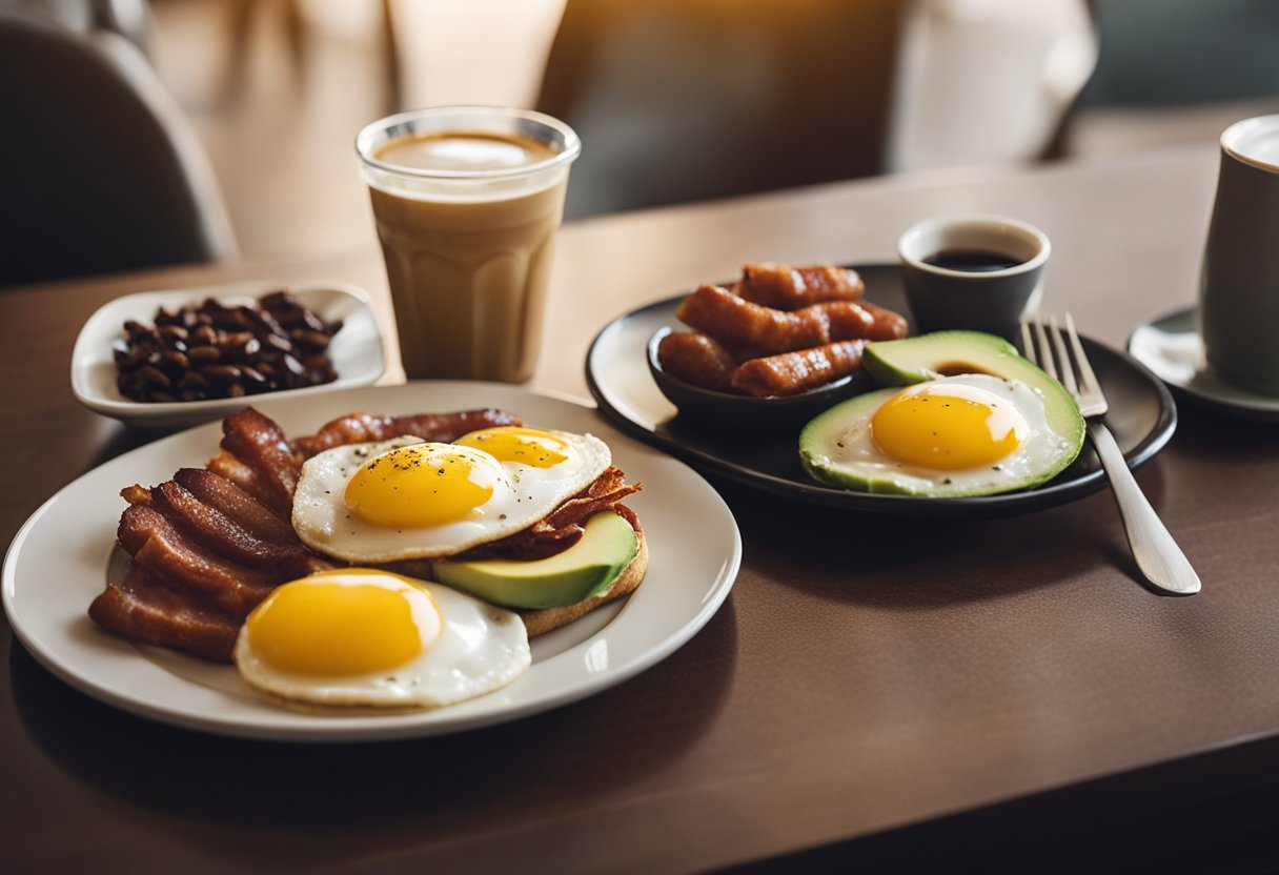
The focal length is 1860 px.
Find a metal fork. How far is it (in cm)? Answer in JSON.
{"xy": [1109, 451], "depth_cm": 67.6}
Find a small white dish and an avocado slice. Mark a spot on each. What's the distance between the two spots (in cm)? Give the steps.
Small white dish: pixel (143, 306), depth ≈ 78.8 cm
Avocado slice: pixel (940, 360), depth ≈ 71.9 cm
Difference in the image plane ≈ 32.8 cm
Depth difference = 78.8 - 71.9 = 6.9 cm
Straight-line distance = sqrt(difference in the image plane^2 + depth difference^2) = sqrt(32.8^2 + 6.9^2) = 33.5 cm
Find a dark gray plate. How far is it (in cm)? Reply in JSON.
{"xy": [780, 449], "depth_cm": 70.4}
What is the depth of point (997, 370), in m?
0.713
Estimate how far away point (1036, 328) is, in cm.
77.1
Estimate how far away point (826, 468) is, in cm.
66.5
